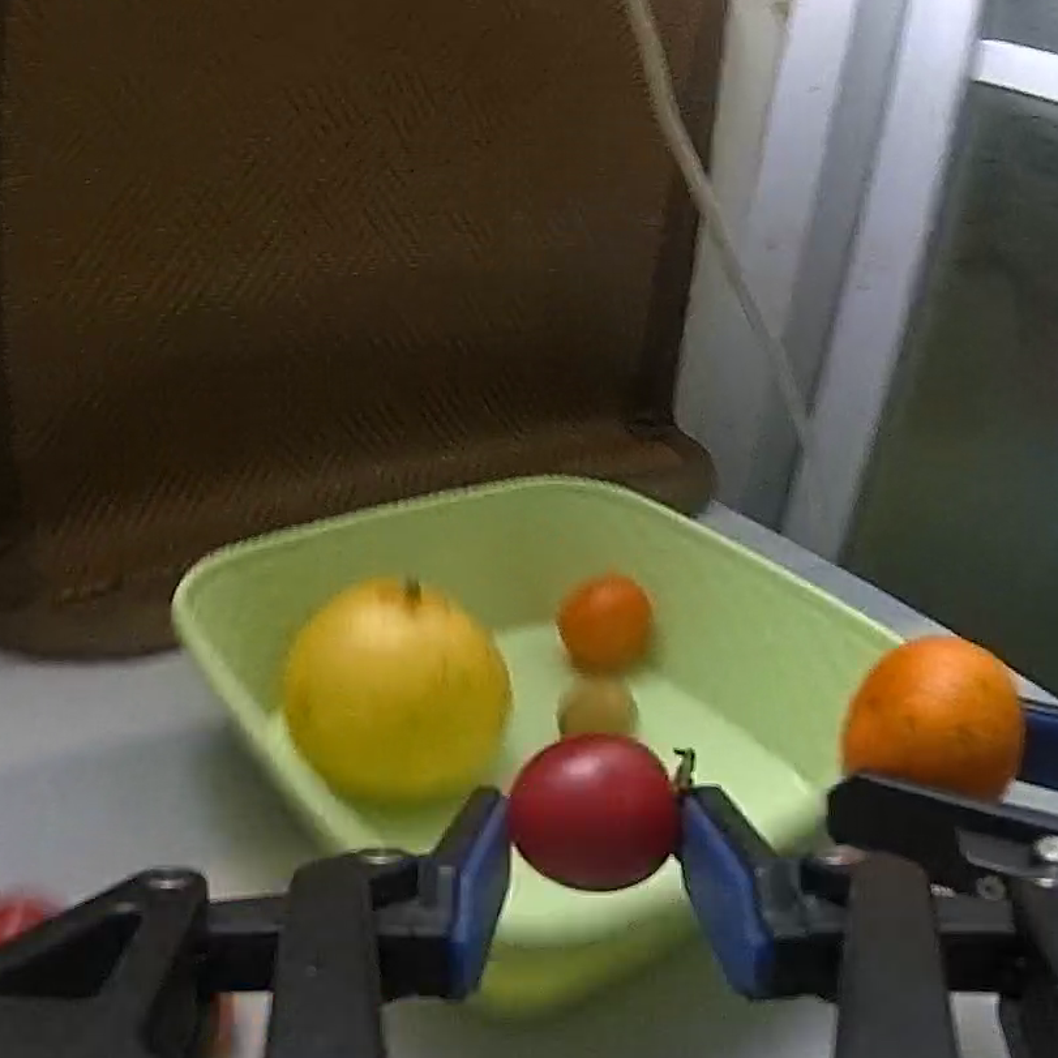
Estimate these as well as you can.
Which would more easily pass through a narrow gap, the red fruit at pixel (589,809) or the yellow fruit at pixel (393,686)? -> the red fruit
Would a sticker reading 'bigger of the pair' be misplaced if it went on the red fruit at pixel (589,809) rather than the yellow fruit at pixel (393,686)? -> yes
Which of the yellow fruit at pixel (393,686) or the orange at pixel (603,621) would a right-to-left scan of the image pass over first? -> the orange
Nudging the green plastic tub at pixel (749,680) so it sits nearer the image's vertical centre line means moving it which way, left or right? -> left
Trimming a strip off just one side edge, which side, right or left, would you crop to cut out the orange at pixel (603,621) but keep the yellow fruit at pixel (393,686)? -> right
